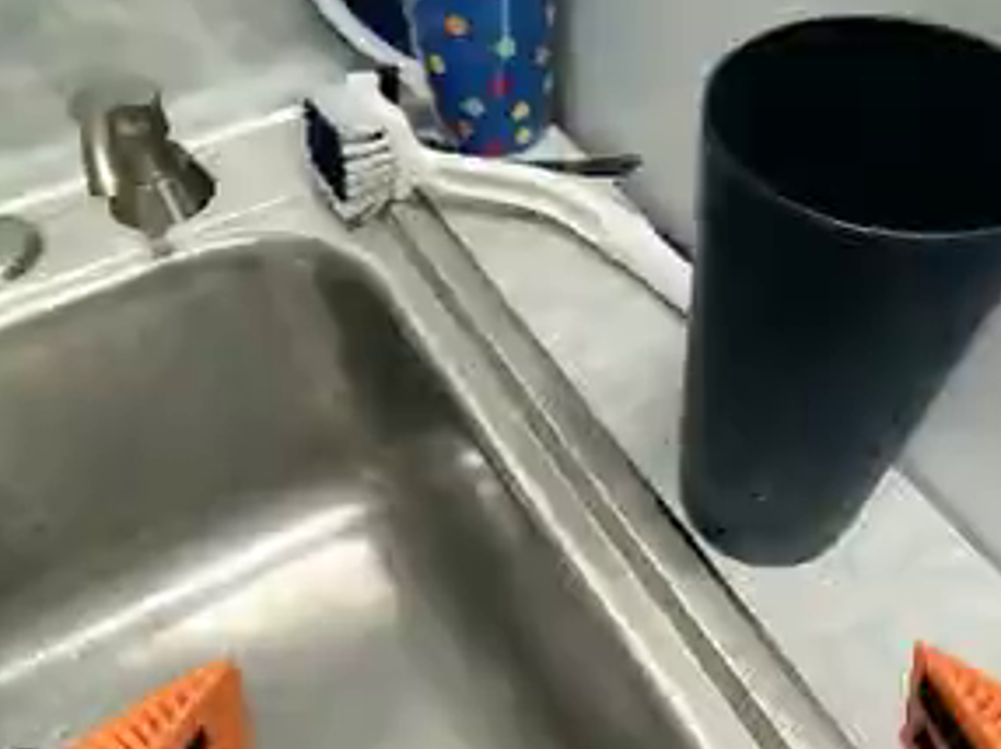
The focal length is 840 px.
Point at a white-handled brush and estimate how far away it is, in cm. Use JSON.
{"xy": [369, 155], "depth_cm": 40.1}
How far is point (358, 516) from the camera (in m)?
0.55
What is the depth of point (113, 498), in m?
0.49
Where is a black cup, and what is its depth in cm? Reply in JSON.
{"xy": [890, 162], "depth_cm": 24.4}
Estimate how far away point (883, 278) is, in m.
0.19
